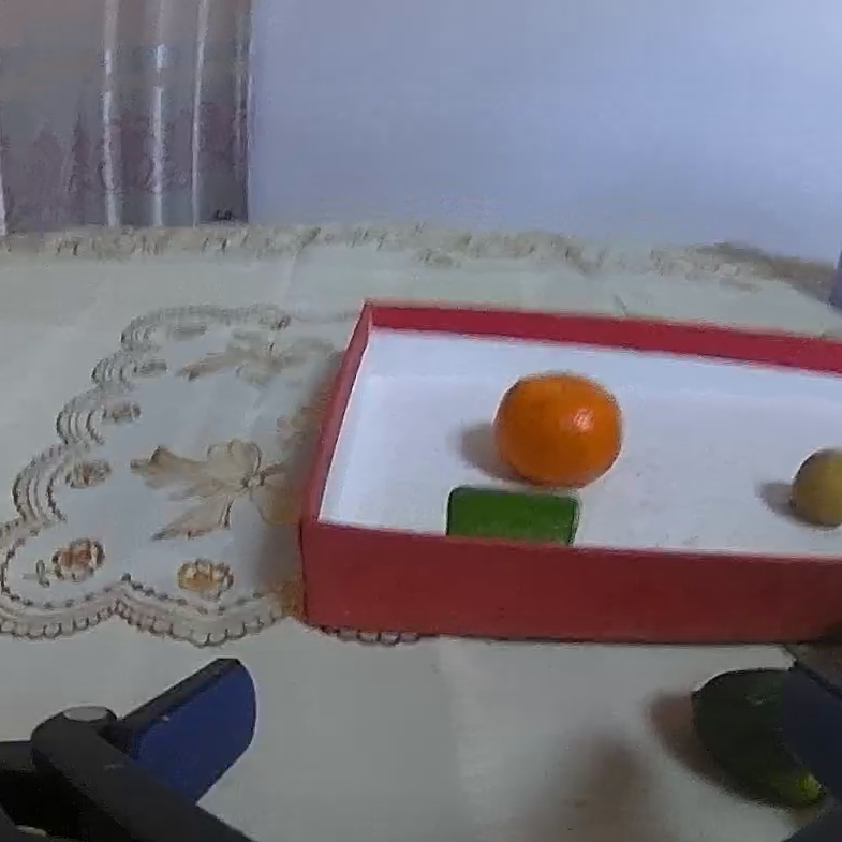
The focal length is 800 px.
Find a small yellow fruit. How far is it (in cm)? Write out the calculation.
Position in the image: (831, 486)
Edges: (831, 449), (831, 526)
Span in the image = 526 - 449 = 77 px
Physical span ≈ 2.8 cm
Distance from the camera = focal length * physical span / span in the image = 800 * 2.8 / 77 = 29.1 cm
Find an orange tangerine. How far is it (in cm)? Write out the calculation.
Position in the image: (557, 424)
Edges: (495, 430), (621, 430)
Span in the image = 621 - 495 = 126 px
Physical span ≈ 4.6 cm
Distance from the camera = focal length * physical span / span in the image = 800 * 4.6 / 126 = 29.2 cm
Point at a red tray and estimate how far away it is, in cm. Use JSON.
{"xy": [694, 424], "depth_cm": 35.2}
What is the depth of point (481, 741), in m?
0.18
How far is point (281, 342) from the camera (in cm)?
39.3
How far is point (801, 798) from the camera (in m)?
0.17
